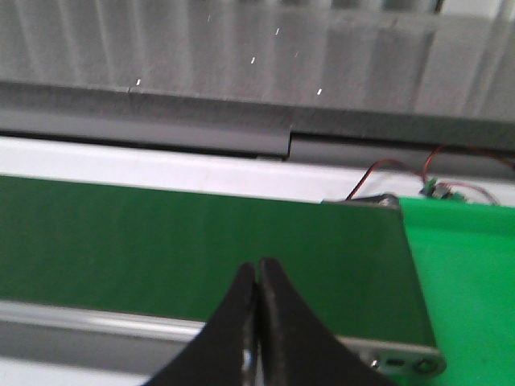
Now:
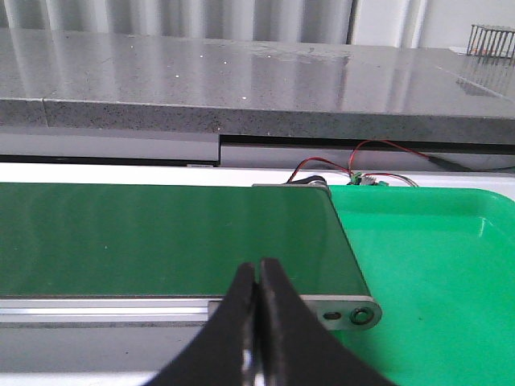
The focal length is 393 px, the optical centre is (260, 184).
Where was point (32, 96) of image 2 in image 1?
[119, 84]
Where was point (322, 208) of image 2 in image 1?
[392, 233]
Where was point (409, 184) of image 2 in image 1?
[489, 200]
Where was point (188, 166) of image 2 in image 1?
[258, 158]
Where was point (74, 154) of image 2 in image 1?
[154, 140]
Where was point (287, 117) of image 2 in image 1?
[363, 118]
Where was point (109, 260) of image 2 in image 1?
[188, 273]
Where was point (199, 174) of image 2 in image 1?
[268, 168]
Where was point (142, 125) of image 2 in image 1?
[218, 119]
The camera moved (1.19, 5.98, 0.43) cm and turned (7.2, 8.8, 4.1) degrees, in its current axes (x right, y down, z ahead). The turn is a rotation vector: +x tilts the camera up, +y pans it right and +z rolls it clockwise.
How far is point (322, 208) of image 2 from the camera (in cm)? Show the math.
Match in image 1: (392, 233)
Lens distortion: small
Without the rotation = (392, 233) rotated by (-7.2, -8.8, -4.1) degrees = (335, 274)
Parallax in y = 274 - 208 = 66 px
Pixels from centre = 274 - 184 = 90 px
Depth = (focal length × move down - pixels from centre × move ahead) / parallax = (393 × 5.98 - 90 × 0.43) / 66 = (2350.14 - 38.7) / 66 = 2311.44 / 66 = 35.0 cm
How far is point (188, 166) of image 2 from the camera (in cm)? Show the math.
Match in image 1: (258, 158)
Lens distortion: small
Without the rotation = (258, 158) rotated by (-7.2, -8.8, -4.1) degrees = (197, 210)
Parallax in y = 210 - 166 = 44 px
Pixels from centre = 210 - 184 = 26 px
Depth = (focal length × move down - pixels from centre × move ahead) / parallax = (393 × 5.98 - 26 × 0.43) / 44 = (2350.14 - 11.18) / 44 = 2338.96 / 44 = 53.2 cm
